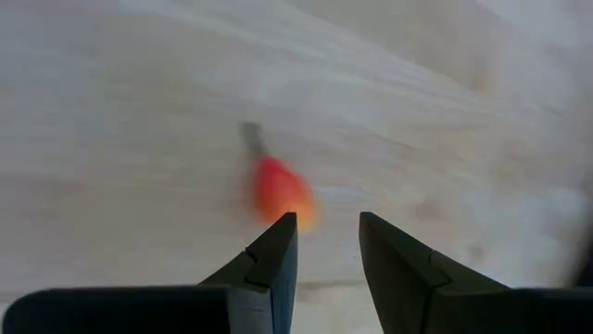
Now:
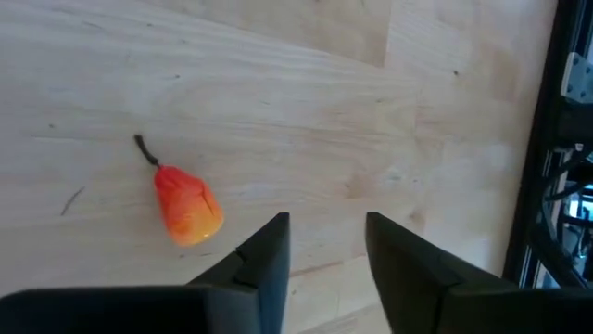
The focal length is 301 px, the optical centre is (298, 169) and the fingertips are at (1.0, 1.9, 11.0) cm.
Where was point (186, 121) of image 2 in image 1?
[297, 117]
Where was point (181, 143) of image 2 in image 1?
[288, 138]
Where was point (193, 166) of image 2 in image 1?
[292, 161]
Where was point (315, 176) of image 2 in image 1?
[393, 191]
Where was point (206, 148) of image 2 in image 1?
[307, 147]
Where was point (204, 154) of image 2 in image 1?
[303, 151]
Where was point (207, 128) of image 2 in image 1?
[312, 127]
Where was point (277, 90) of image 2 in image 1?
[381, 101]
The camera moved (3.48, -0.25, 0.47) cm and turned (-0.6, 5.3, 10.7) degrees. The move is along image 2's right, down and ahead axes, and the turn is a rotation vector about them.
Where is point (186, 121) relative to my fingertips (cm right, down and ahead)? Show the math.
In image 1: (297, 117)
Lens distortion: small
Corrected for the turn = (297, 117) rotated by (0.6, -5.3, -10.7) degrees = (259, 117)
Parallax in x = 259 - 186 = 73 px
Pixels from centre = 259 - 298 = -39 px
Depth = (focal length × move right - pixels from centre × move ahead) / parallax = (301 × 3.48 - (-39) × 0.47) / 73 = (1047.48 - (-18.33)) / 73 = 1065.81 / 73 = 14.6 cm
Right of the camera = (x - centre x) × depth / focal length = (186 - 298) × 14.6 / 301 = -5.4 cm
Down from the camera = (y - centre y) × depth / focal length = (121 - 169) × 14.6 / 301 = -2.3 cm
Offset = (right, down, depth) - fingertips = (-5.4, -2.3, 14.6) - (1.0, 1.9, 11.0) = (-6.4, -4.2, 3.6) cm
Would closing now pinch that exact spot? no
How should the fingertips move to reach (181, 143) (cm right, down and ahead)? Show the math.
In image 1: (288, 138)
Lens distortion: small
Corrected for the turn = (288, 138) rotated by (0.6, -5.3, -10.7) degrees = (254, 140)
Parallax in x = 254 - 181 = 73 px
Pixels from centre = 254 - 298 = -44 px
Depth = (focal length × move right - pixels from centre × move ahead) / parallax = (301 × 3.48 - (-44) × 0.47) / 73 = (1047.48 - (-20.68)) / 73 = 1068.16 / 73 = 14.6 cm
Right of the camera = (x - centre x) × depth / focal length = (181 - 298) × 14.6 / 301 = -5.7 cm
Down from the camera = (y - centre y) × depth / focal length = (143 - 169) × 14.6 / 301 = -1.3 cm
Offset = (right, down, depth) - fingertips = (-5.7, -1.3, 14.6) - (1.0, 1.9, 11.0) = (-6.7, -3.2, 3.6) cm
Would closing now pinch that exact spot? no
